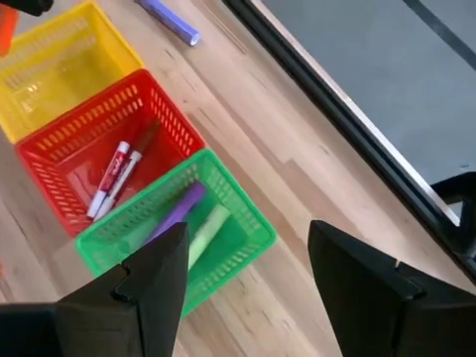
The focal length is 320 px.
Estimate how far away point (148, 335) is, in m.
0.065
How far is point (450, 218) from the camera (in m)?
0.355
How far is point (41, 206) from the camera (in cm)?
34.7
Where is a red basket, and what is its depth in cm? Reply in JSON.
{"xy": [64, 153], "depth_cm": 35.2}
